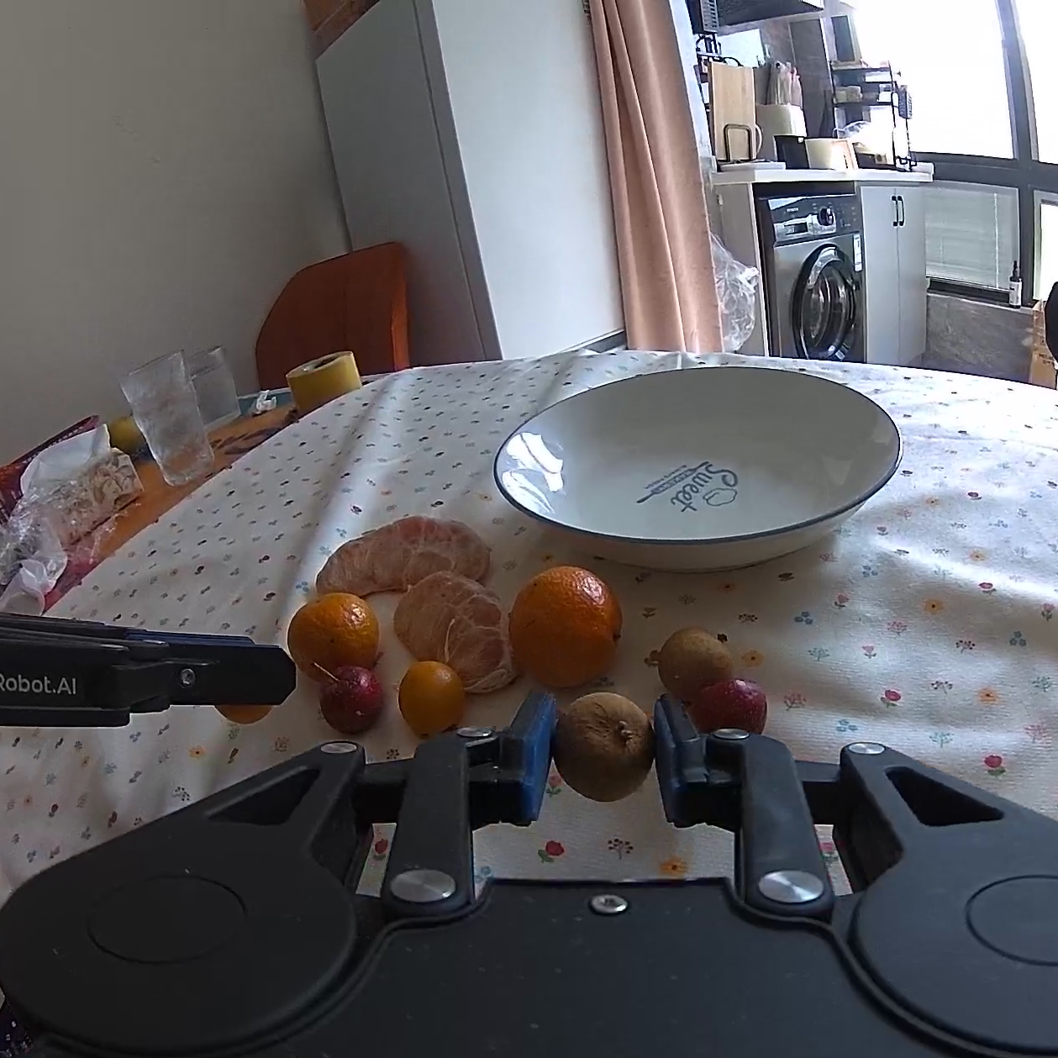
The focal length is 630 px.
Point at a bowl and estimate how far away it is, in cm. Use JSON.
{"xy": [690, 468], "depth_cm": 35.1}
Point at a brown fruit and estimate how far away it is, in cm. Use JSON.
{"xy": [606, 737], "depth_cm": 11.7}
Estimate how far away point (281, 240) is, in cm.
119.0
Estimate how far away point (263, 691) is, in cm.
15.8
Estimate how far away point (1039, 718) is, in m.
0.175
